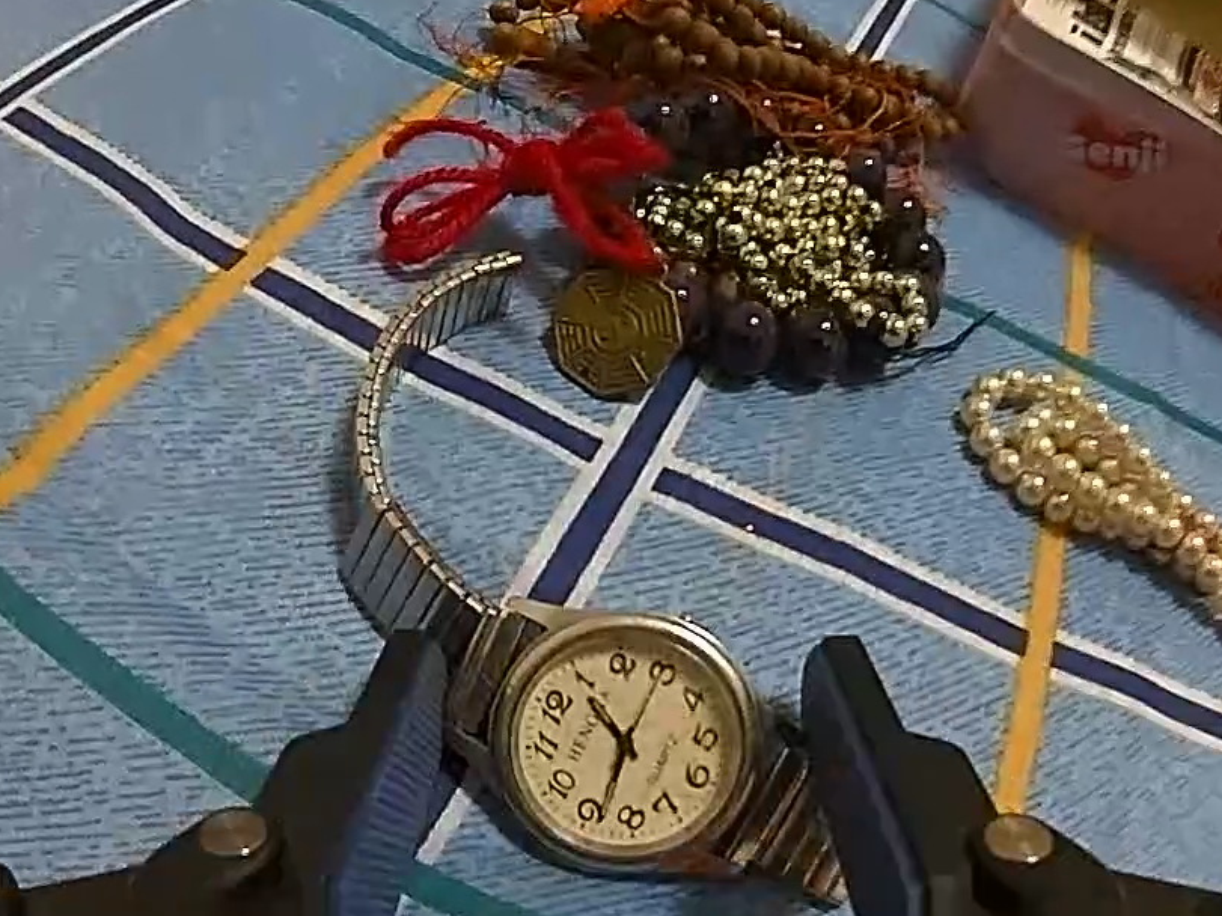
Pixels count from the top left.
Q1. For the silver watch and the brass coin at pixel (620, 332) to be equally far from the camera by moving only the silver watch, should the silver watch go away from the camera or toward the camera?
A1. Away from the camera.

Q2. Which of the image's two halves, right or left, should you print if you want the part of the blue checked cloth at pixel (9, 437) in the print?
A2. Left.

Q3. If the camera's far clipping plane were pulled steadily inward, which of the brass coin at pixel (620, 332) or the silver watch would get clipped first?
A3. The brass coin.

